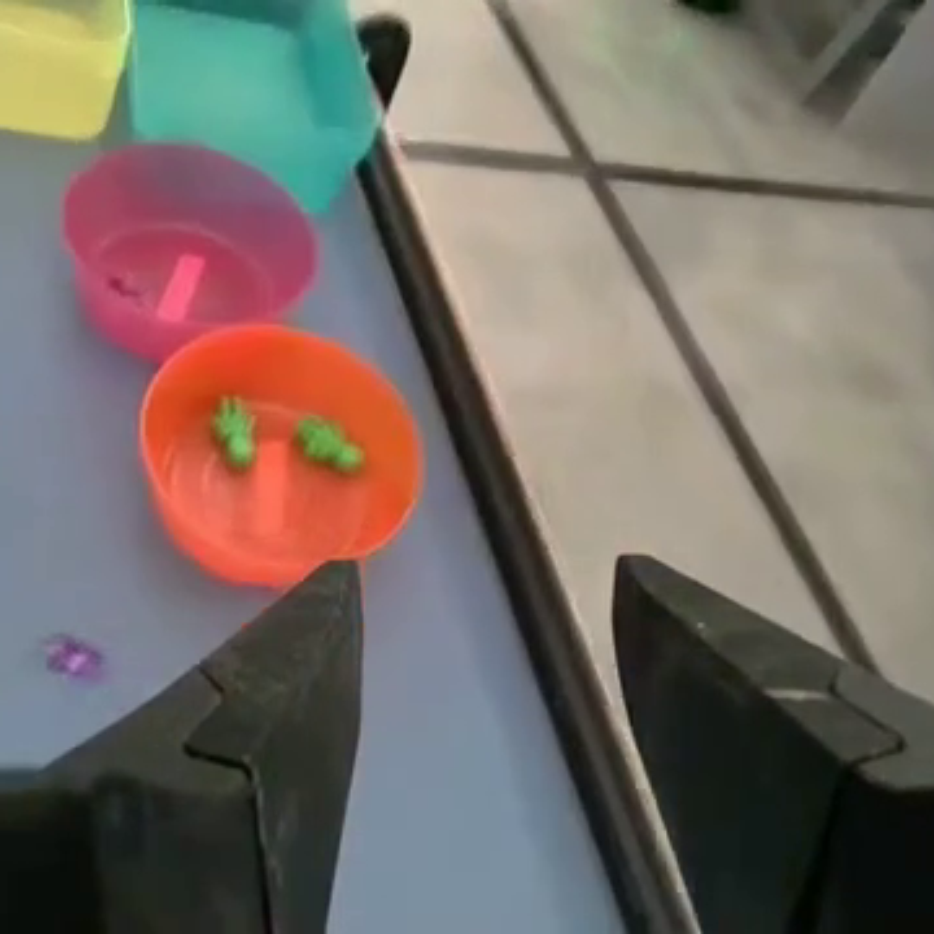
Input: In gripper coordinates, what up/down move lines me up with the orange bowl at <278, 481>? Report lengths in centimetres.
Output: 8.8 cm down
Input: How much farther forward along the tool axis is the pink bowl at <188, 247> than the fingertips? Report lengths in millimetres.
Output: about 355 mm
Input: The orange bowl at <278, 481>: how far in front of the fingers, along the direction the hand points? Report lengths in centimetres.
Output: about 26.2 cm
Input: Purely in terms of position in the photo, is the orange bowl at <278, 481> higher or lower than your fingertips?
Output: higher
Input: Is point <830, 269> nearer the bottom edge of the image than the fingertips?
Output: no
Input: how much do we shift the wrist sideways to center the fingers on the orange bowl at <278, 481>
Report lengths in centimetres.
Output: 6.9 cm to the left
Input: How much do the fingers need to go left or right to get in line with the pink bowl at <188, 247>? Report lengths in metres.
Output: 0.125 m to the left
